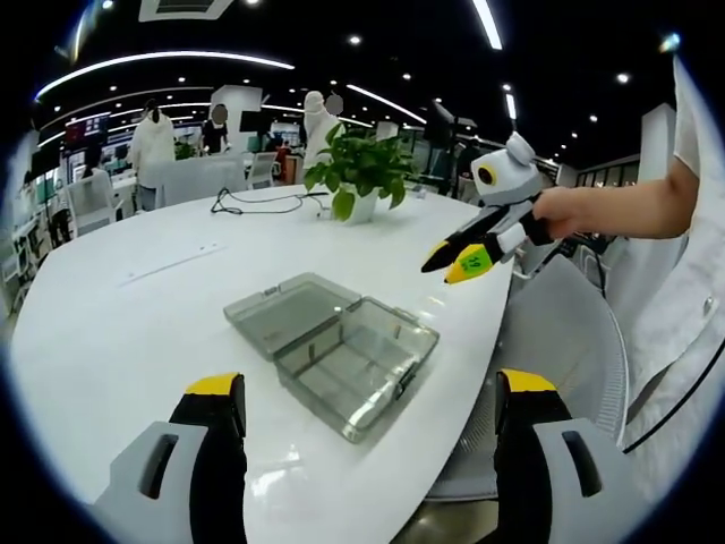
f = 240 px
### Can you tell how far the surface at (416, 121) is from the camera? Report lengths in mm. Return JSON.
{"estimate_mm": 4884}

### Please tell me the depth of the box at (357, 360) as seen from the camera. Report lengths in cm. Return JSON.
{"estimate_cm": 27.6}

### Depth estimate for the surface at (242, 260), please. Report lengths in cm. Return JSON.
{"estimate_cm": 44.6}

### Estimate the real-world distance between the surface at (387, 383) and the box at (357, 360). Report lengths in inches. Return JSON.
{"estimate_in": 1.9}

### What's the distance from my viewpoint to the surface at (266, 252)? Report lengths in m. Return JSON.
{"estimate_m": 0.492}

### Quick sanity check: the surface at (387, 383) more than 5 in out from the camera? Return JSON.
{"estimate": true}

